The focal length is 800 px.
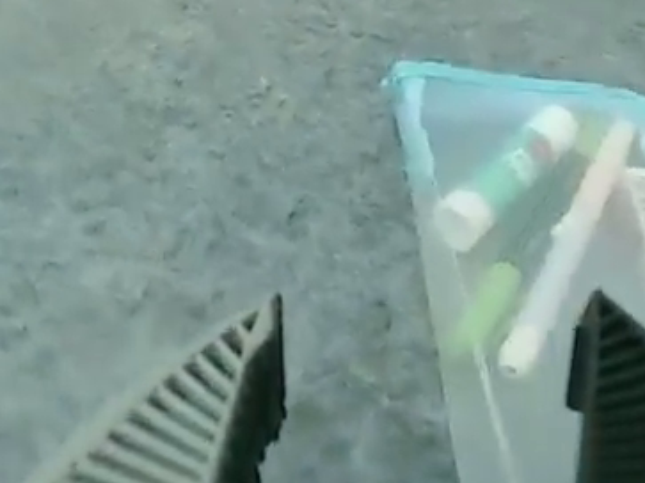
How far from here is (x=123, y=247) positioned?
279mm

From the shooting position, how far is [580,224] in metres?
0.302

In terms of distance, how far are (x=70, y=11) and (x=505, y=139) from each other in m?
0.204

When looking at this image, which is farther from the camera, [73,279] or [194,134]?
[194,134]

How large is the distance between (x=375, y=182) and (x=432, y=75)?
0.075m

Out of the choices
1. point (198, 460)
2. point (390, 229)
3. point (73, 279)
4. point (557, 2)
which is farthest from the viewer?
point (557, 2)

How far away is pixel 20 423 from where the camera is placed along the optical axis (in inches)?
9.22

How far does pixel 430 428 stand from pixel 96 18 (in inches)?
9.45

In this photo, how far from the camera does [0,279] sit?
0.872 feet

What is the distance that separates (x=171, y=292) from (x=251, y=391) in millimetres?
163

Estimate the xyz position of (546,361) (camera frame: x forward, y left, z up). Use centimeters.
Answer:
(26.1, -7.3, -3.9)

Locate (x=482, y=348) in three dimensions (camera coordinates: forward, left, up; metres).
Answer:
(0.262, -0.052, -0.035)

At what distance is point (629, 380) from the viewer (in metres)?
0.105

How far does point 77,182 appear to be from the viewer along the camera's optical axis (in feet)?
0.976

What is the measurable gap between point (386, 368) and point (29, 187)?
14.3 cm

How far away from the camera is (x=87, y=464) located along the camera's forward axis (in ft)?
0.311

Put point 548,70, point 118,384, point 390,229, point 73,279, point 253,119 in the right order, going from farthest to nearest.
point 548,70 → point 253,119 → point 390,229 → point 73,279 → point 118,384

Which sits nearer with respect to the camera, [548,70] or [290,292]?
[290,292]

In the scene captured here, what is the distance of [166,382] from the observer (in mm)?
109

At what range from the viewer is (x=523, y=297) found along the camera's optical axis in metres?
0.277

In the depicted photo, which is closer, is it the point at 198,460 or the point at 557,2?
the point at 198,460

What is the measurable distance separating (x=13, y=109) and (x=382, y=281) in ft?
0.530

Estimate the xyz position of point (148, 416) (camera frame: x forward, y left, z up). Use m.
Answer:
(0.102, 0.021, -0.021)
